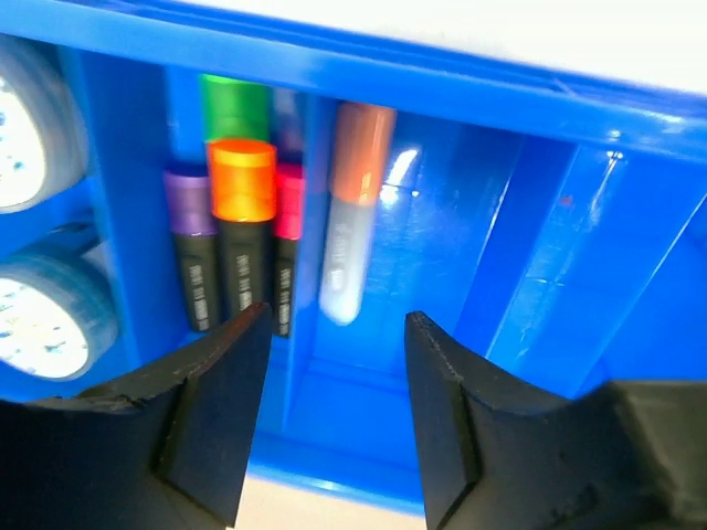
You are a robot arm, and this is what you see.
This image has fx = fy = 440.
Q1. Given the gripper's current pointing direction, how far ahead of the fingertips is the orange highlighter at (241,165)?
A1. 64 mm

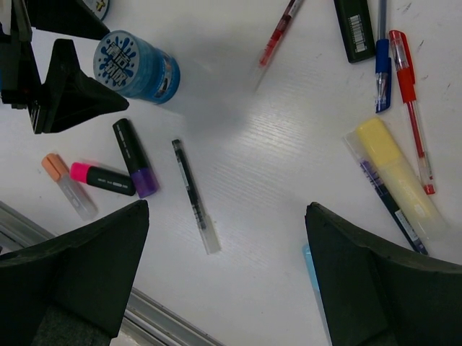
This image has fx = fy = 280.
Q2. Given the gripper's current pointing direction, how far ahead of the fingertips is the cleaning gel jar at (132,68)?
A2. 176 mm

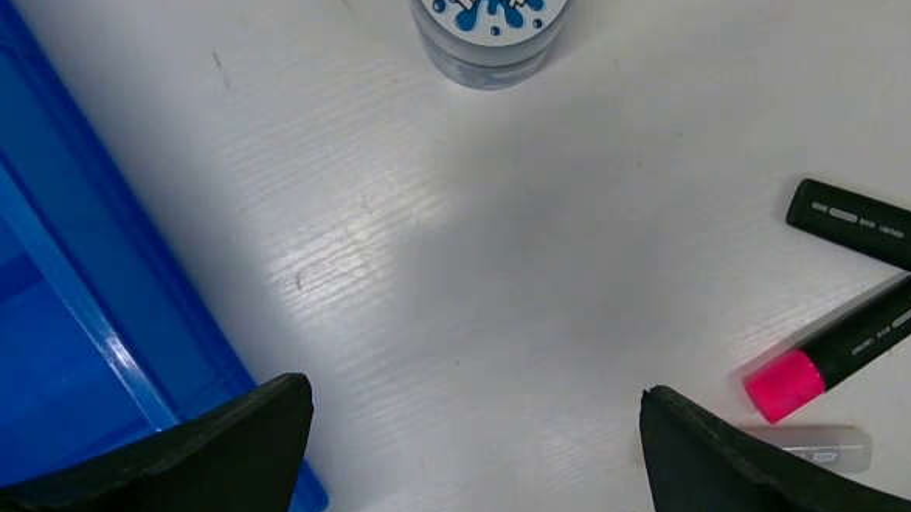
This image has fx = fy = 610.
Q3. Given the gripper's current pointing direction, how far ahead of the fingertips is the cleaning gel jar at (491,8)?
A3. 139 mm

